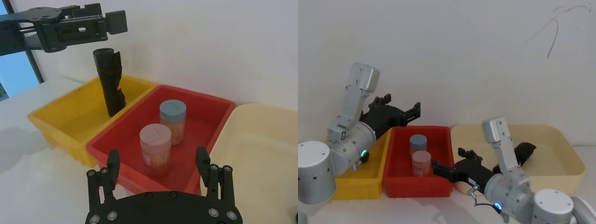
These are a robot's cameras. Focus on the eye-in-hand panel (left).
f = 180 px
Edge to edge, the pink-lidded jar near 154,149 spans 47 mm.
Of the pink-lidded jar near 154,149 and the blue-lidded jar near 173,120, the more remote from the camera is the blue-lidded jar.
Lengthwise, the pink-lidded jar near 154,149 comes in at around 92 mm.
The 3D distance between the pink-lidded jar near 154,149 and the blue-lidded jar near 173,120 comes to 81 mm.
